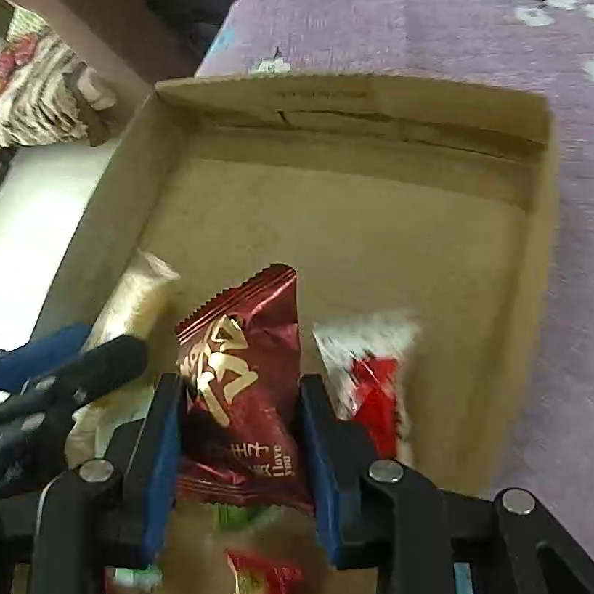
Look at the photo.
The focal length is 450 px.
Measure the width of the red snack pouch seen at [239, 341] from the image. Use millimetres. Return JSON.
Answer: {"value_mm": 25}
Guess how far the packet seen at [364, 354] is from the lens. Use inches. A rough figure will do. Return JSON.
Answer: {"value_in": 6}
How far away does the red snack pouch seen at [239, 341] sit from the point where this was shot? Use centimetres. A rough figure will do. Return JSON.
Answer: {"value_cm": 11}
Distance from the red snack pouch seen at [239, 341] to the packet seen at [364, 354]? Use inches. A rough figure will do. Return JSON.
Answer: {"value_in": 2}
